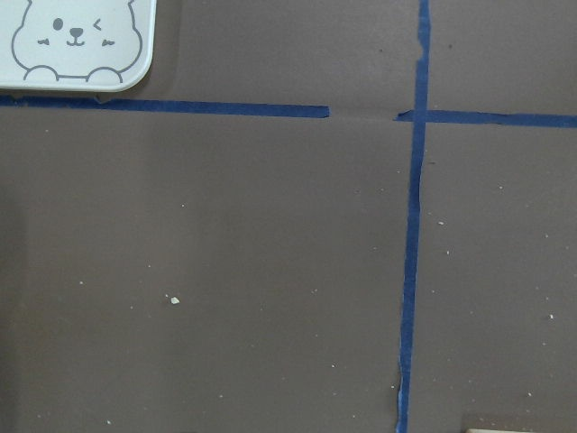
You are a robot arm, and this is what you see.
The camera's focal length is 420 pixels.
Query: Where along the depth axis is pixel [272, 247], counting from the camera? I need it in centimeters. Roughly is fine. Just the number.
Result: 34
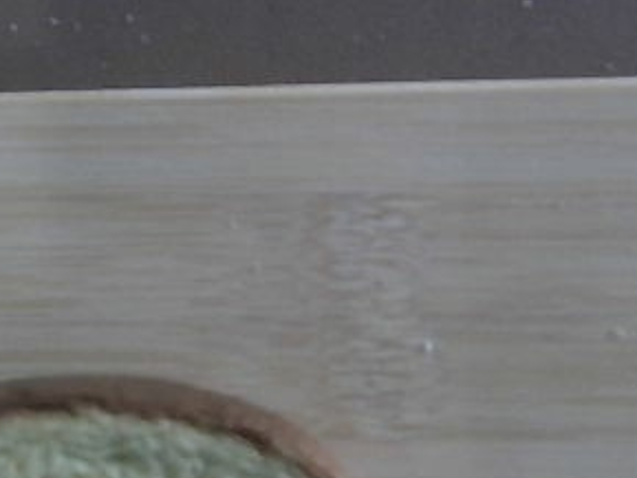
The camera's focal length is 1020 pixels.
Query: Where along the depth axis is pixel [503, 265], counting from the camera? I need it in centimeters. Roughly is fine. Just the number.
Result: 16
